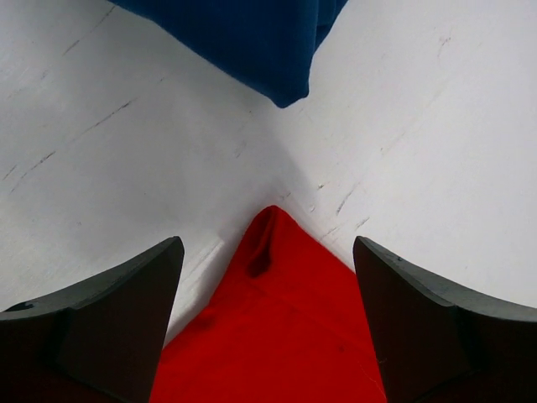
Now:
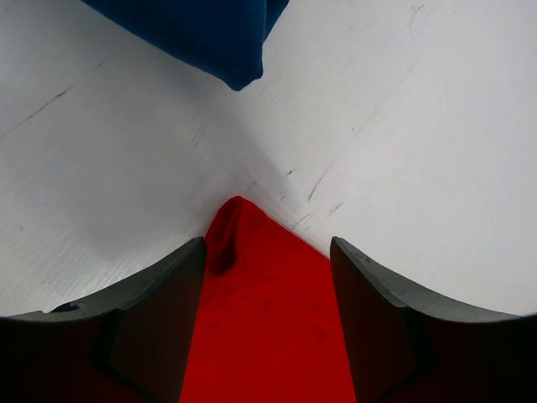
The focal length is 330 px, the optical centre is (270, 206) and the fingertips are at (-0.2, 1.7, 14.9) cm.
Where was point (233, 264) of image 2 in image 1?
[268, 268]
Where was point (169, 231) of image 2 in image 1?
[207, 236]
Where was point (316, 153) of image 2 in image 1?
[346, 169]
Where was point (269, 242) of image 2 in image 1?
[299, 251]
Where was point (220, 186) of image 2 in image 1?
[256, 196]
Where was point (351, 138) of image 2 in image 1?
[380, 157]
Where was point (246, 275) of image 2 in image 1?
[276, 281]
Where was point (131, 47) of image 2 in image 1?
[189, 66]
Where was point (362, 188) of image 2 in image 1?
[388, 205]
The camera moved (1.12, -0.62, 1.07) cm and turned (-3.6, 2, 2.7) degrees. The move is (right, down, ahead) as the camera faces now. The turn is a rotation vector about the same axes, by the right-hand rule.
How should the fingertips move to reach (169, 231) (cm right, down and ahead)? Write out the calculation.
Match in image 1: (207, 236)
Lens distortion: small
With the camera's turn undone = (207, 236) rotated by (3.6, -2, -2.7) degrees = (196, 219)
Shift in x = 196 - 169 = 27 px
Pixels from centre = 196 - 270 = -74 px
Depth = (focal length · move right - pixels from centre · move ahead) / shift = (330 · 1.12 - (-74) · 1.07) / 27 = (369.6 - (-79.18)) / 27 = 448.78 / 27 = 16.6 cm
Right of the camera = (x - centre x) · depth / focal length = (169 - 270) · 16.6 / 330 = -5.1 cm
Down from the camera = (y - centre y) · depth / focal length = (231 - 206) · 16.6 / 330 = 1.3 cm
From the fingertips = (right, down, depth) - fingertips = (-5.1, 1.3, 16.6) - (-0.2, 1.7, 14.9) = (-4.9, -0.4, 1.7) cm
Would the fingertips close on that exact spot? maybe
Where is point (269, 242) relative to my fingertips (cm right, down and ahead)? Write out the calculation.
Match in image 1: (299, 251)
Lens distortion: small
With the camera's turn undone = (299, 251) rotated by (3.6, -2, -2.7) degrees = (289, 229)
Shift in x = 289 - 269 = 20 px
Pixels from centre = 289 - 270 = 19 px
Depth = (focal length · move right - pixels from centre · move ahead) / shift = (330 · 1.12 - 19 · 1.07) / 20 = (369.6 - 20.33) / 20 = 349.27 / 20 = 17.5 cm
Right of the camera = (x - centre x) · depth / focal length = (269 - 270) · 17.5 / 330 = -0.1 cm
Down from the camera = (y - centre y) · depth / focal length = (242 - 206) · 17.5 / 330 = 1.9 cm
From the fingertips = (right, down, depth) - fingertips = (-0.1, 1.9, 17.5) - (-0.2, 1.7, 14.9) = (0.1, 0.2, 2.6) cm
Would the fingertips close on that exact spot? no
